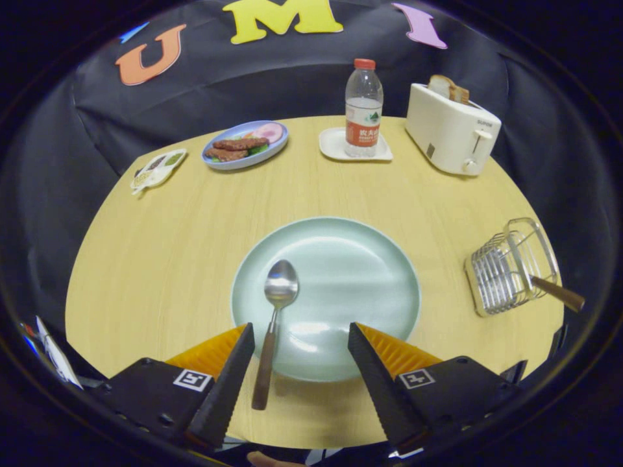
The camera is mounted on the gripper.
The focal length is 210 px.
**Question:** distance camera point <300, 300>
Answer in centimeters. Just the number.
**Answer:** 22.5

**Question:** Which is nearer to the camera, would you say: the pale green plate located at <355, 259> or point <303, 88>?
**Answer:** pale green plate located at <355, 259>

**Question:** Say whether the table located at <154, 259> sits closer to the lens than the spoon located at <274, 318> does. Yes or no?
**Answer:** no

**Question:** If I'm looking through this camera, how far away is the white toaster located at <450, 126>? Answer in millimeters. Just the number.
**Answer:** 247

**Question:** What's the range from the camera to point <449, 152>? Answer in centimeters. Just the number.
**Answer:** 28.9

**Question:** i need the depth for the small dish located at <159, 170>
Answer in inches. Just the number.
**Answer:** 16.0

